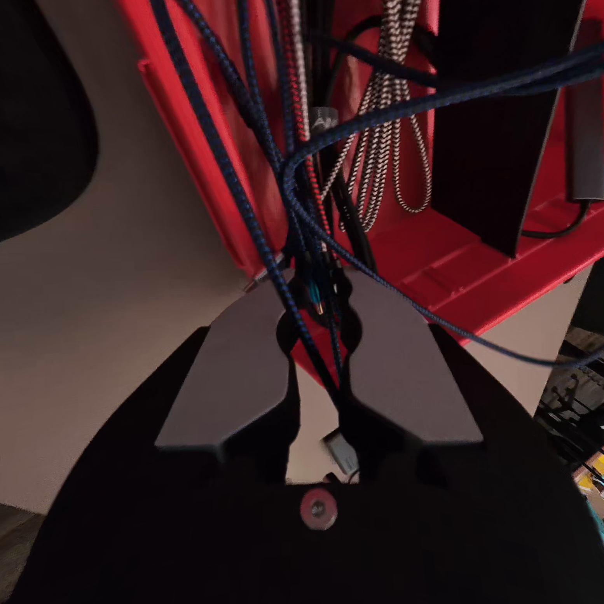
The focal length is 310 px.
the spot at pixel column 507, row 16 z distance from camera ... 12.7 cm
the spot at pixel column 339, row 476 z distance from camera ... 53.0 cm
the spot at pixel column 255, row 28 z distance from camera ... 12.7 cm
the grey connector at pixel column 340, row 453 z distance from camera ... 43.4 cm
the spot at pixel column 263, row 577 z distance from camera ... 4.5 cm
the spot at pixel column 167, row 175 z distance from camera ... 15.7 cm
